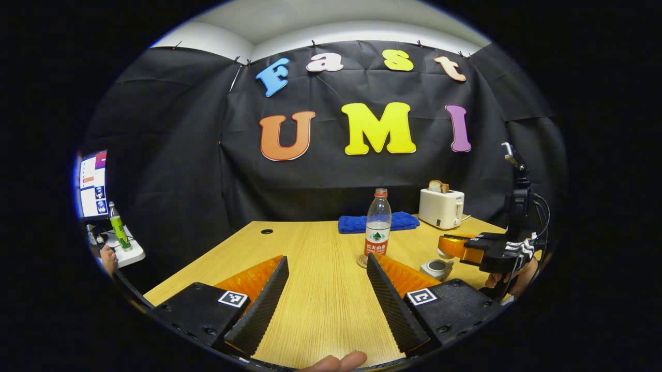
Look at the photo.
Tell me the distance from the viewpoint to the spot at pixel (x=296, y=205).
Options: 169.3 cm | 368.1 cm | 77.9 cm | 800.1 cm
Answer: 77.9 cm
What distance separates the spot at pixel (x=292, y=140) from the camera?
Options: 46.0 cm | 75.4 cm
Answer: 75.4 cm
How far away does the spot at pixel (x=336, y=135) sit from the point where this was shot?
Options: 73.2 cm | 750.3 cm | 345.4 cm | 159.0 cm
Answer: 73.2 cm
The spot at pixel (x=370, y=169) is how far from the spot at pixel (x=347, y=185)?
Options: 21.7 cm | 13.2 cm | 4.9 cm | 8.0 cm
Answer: 13.2 cm
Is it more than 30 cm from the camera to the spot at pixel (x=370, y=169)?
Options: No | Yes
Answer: Yes
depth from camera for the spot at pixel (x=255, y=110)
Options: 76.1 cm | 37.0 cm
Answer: 76.1 cm
